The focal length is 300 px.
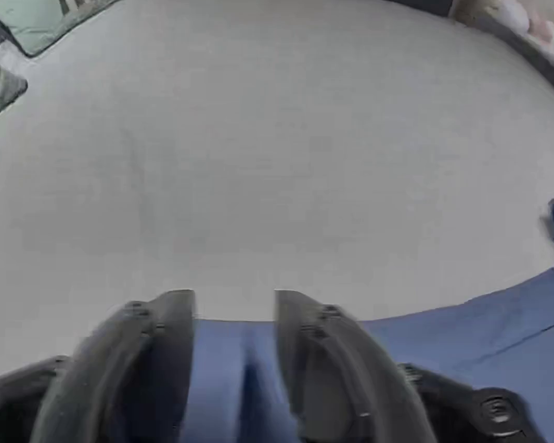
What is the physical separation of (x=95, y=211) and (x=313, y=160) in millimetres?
220

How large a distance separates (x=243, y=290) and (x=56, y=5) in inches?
26.96

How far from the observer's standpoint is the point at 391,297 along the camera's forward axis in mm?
228

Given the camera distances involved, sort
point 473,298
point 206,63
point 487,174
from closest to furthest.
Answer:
point 473,298, point 487,174, point 206,63

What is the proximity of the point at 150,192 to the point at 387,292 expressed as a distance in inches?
8.77

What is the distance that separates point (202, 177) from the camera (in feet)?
0.889

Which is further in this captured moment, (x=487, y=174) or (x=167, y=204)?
(x=487, y=174)

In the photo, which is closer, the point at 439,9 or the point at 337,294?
the point at 337,294

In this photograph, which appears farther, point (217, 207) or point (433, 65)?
point (433, 65)

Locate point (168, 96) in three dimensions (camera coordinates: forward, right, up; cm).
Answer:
(33.6, -13.7, 15.7)

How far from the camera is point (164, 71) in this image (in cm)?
36.9

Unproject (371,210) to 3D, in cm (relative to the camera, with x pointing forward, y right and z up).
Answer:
(27.5, 9.0, 0.9)

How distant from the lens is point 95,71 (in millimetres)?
359

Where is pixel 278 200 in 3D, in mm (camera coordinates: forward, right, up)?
(267, 1, 19)

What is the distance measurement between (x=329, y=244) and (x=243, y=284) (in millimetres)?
80

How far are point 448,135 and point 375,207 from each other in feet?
0.663

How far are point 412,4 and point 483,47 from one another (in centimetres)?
199.4

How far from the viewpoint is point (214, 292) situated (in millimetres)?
213

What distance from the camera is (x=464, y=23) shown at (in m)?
2.010

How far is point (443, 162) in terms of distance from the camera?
1.088 ft

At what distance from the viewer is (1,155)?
245mm

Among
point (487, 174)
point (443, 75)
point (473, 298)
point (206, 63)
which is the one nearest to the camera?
point (473, 298)

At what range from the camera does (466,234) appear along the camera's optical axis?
0.272 meters
